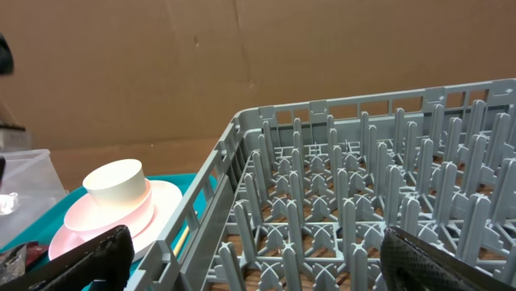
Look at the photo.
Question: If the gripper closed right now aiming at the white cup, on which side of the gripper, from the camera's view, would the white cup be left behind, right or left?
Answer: Left

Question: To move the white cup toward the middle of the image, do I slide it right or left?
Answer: Right

